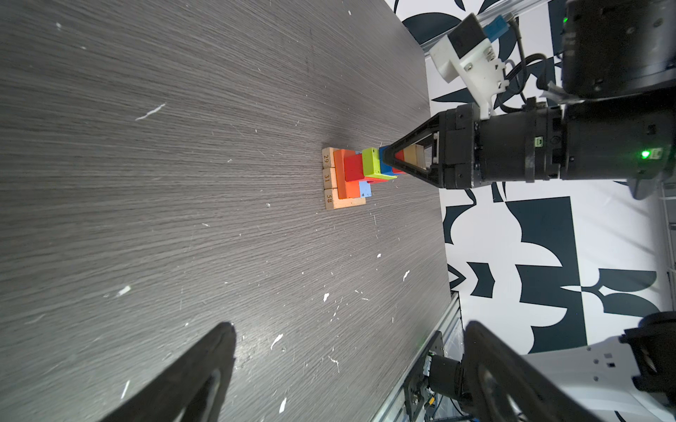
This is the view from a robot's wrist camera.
Query: Would the hand remain short of the lime green block at pixel column 369, row 154 following a 100 mm forward move along its axis?
Result: Yep
Query: Test item: indicate whether the light blue block at pixel column 367, row 191 is located left or right of the gripper.
Result: Right
Query: Should the jaws be shifted right to match up with the lime green block at pixel column 369, row 154?
Result: Yep
Query: Along the line the hand is pointing, how far ahead of the fingertips does the light blue block at pixel column 367, row 191 lie?
Result: 243 mm
Query: From the hand camera, give the lime green block at pixel column 369, row 154's vertical offset from the gripper centerline.
Result: Up: 11 mm
